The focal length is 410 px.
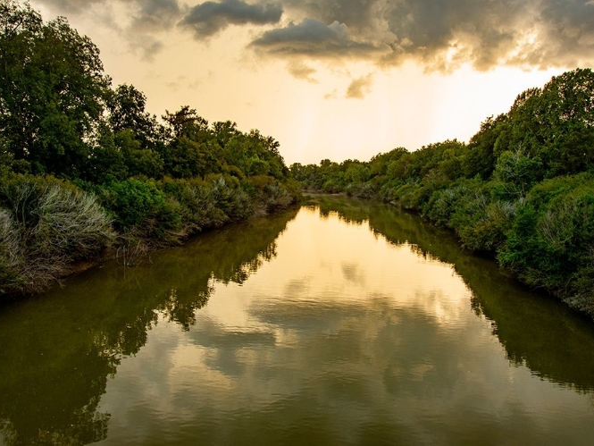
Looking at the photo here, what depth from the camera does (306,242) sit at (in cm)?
3031

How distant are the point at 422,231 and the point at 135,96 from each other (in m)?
27.9

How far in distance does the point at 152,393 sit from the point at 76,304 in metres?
7.42

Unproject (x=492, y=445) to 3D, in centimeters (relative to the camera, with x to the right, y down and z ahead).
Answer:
(375, 426, 786)

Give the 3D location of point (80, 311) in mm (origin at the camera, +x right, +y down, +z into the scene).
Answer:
(-7525, 3079, 14357)

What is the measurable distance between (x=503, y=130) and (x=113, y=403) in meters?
42.5

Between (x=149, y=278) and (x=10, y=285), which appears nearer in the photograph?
(x=10, y=285)

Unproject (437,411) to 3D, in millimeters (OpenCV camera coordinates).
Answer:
(3047, 4094, 8917)

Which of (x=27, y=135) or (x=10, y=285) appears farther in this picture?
(x=27, y=135)

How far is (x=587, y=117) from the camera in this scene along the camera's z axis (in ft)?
94.5

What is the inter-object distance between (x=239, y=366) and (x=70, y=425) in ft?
12.8

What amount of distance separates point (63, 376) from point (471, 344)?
1123 cm

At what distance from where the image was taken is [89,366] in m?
10.6

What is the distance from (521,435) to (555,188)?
65.0 feet

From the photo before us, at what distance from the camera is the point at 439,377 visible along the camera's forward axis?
1035 centimetres

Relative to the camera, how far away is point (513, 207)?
22.5 m

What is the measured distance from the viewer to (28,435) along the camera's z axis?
7794mm

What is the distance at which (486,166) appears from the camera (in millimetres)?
44569

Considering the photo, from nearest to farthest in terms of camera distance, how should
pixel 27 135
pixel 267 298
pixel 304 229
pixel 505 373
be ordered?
pixel 505 373 < pixel 267 298 < pixel 27 135 < pixel 304 229

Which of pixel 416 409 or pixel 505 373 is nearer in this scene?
pixel 416 409

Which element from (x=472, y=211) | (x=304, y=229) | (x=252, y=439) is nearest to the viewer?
(x=252, y=439)

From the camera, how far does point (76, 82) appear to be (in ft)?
79.0

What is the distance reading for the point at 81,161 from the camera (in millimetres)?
23971
